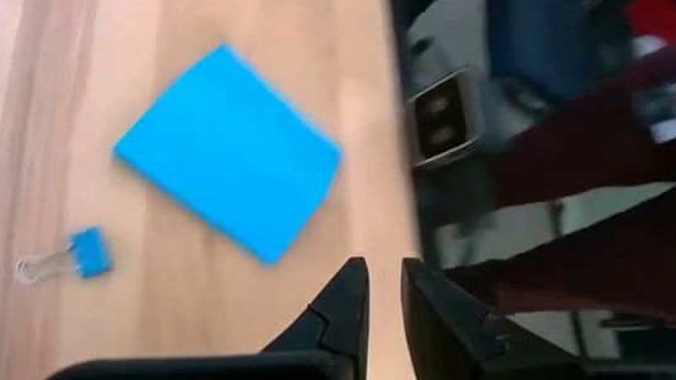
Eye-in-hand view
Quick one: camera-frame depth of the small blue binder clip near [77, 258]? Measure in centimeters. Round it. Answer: approx. 14 centimeters
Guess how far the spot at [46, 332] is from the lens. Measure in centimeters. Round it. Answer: approx. 13 centimeters
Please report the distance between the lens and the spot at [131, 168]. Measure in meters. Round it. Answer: approx. 0.16 meters
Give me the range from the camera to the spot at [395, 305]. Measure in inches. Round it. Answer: approx. 8 inches
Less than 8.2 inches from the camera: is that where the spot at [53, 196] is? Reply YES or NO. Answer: YES
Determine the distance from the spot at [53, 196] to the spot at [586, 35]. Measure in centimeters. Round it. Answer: approx. 147 centimeters
